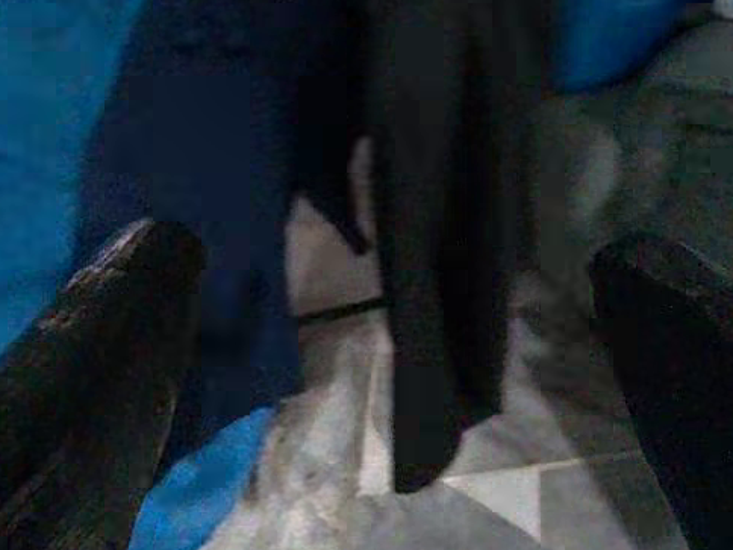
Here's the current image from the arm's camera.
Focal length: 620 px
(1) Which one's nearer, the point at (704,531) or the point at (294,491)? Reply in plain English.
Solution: Of the two, the point at (704,531) and the point at (294,491), the one nearest the camera is the point at (704,531).
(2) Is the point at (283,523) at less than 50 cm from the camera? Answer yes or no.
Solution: no
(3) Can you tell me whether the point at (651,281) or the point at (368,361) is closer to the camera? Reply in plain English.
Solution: Looking at the point at (651,281) and the point at (368,361), the camera sits closer to the point at (651,281).
